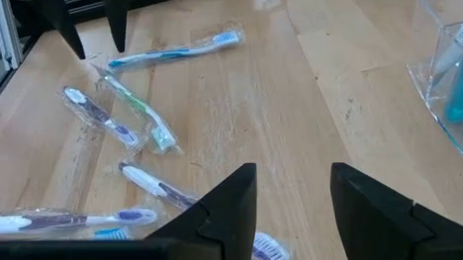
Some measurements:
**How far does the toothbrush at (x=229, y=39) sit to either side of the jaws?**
54 millimeters to the left

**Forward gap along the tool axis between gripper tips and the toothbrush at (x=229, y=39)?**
about 326 millimeters

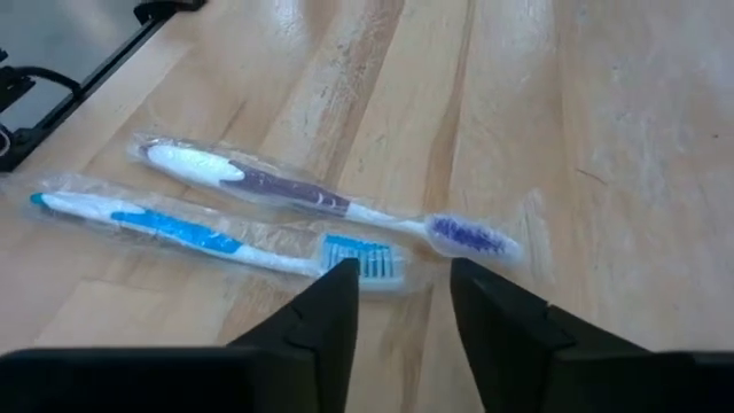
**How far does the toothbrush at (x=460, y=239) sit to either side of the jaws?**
20 millimeters to the right

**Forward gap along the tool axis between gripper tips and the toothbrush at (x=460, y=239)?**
about 15 millimeters

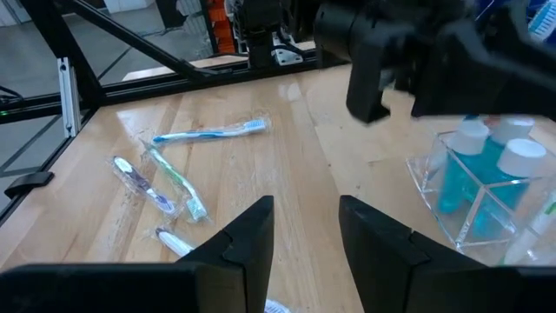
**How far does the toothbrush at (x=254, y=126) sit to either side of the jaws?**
49 millimeters to the left

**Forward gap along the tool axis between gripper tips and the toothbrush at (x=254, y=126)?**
about 325 millimeters

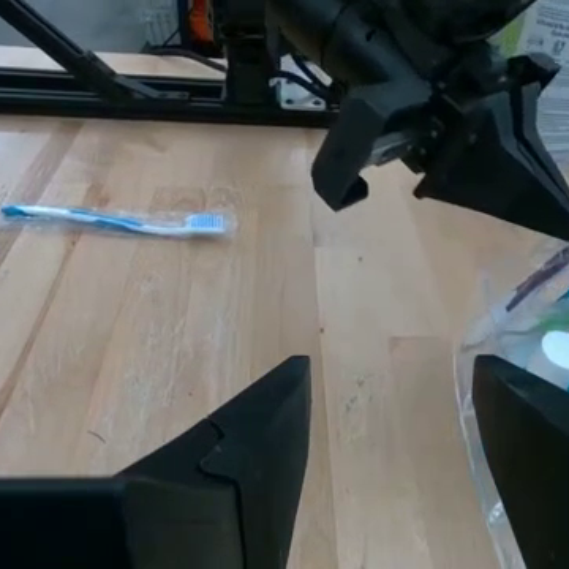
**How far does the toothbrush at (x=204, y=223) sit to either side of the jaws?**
123 millimeters to the left

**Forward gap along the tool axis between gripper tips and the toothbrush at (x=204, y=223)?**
about 315 millimeters

